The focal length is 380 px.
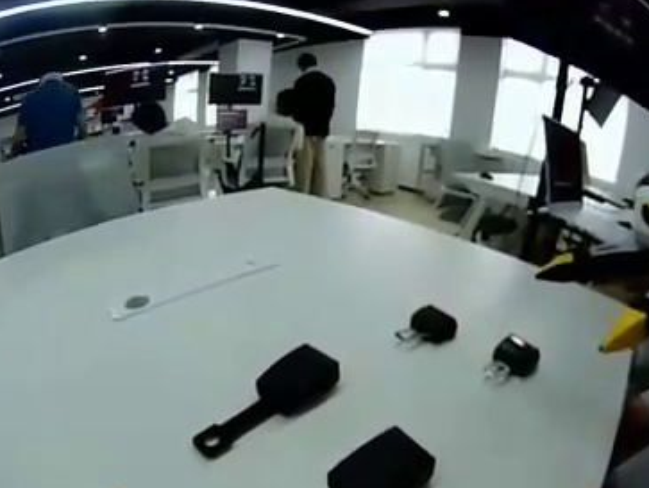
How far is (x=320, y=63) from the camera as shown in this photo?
559.3 cm

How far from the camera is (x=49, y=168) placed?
0.89m

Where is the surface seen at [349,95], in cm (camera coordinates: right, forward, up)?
(34.3, 534.3, 224.5)

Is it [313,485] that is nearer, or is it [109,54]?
[313,485]

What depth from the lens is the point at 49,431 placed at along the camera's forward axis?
259mm

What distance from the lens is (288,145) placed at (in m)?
3.04

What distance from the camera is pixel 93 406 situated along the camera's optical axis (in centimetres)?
30.1

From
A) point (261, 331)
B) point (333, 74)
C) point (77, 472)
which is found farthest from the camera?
point (333, 74)

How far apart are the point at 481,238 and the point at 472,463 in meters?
2.17

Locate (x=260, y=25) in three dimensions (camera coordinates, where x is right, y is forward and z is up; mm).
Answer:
(-1010, 5122, 3453)

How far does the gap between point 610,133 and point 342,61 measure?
3852mm

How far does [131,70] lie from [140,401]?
3.56 metres

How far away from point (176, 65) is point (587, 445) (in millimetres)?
7283

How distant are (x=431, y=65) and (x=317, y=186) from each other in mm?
2360

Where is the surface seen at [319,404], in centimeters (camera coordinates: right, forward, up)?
(-0.6, 32.8, -14.9)

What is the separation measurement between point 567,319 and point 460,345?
23.2cm

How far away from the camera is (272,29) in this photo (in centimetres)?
526.6

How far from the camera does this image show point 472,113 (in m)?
4.10

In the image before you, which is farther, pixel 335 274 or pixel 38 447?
pixel 335 274

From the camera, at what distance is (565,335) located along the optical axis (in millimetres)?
456

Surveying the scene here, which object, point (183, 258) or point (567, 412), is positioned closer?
point (567, 412)

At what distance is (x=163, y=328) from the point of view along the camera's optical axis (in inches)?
17.47

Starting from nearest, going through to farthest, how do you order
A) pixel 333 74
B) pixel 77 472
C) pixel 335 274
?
pixel 77 472
pixel 335 274
pixel 333 74
